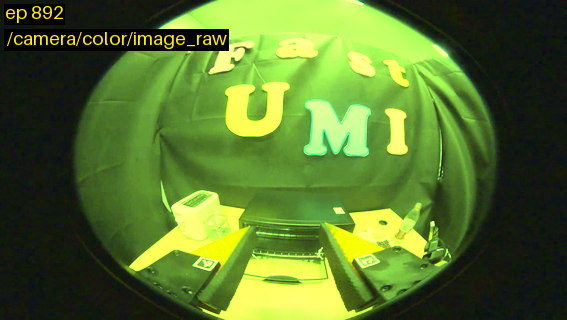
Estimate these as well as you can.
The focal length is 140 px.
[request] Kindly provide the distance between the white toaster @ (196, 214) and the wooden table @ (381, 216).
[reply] Around 885 millimetres
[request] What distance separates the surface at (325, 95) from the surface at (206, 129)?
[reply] Around 639 millimetres
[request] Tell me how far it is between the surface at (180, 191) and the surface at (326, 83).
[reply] Around 1148 millimetres
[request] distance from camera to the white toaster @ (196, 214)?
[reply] Around 416 millimetres
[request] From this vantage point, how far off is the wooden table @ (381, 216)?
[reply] Around 589 millimetres
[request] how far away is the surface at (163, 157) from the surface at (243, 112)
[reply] Around 660 millimetres
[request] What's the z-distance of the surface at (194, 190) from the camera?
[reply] Around 736 millimetres
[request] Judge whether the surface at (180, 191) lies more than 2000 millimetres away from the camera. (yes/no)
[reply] No
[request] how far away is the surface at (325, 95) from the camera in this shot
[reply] Around 601 millimetres
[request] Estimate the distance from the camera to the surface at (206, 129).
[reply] Around 652 millimetres
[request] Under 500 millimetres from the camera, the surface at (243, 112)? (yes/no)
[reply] No
